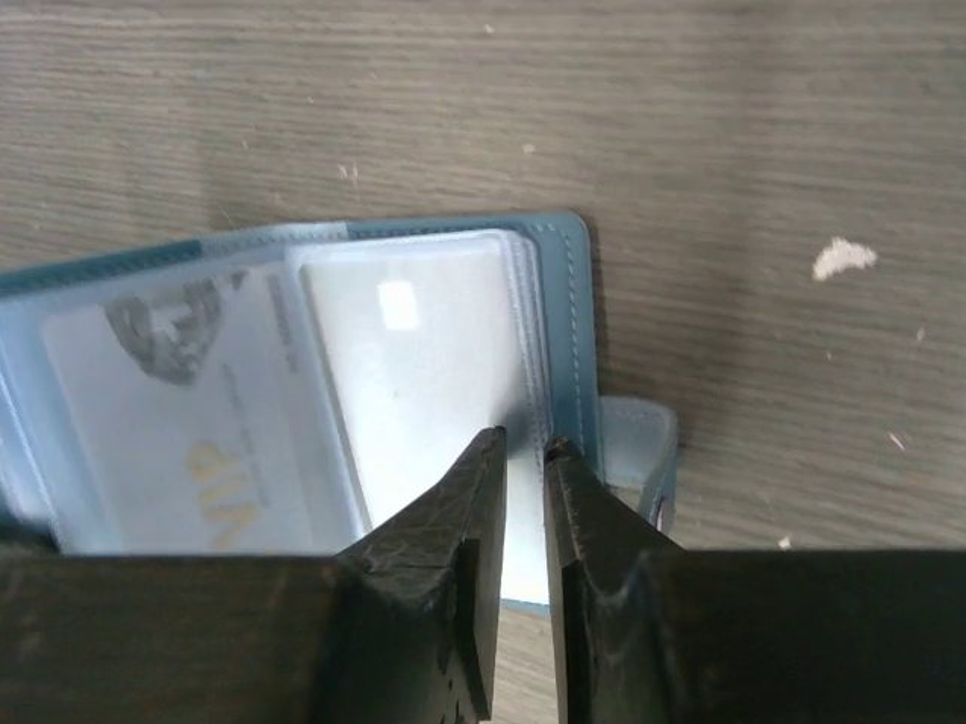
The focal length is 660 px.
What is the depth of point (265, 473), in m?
0.154
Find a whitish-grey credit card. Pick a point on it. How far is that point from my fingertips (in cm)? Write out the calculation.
Where the fingertips would meet: at (522, 451), depth ≈ 14.9 cm
Whitish-grey credit card: at (176, 356), depth ≈ 13.5 cm
Ahead = object depth - fingertip depth = 13.5 - 14.9 = -1.4 cm
Right of the fingertips ≈ -7.1 cm
Down from the fingertips ≈ -2.1 cm
Straight-line distance = √(ahead² + right² + down²) = √((-1.4)² + (-7.1)² + (-2.1)²) = 7.5 cm
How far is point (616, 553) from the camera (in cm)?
8.1
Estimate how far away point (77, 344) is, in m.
0.120
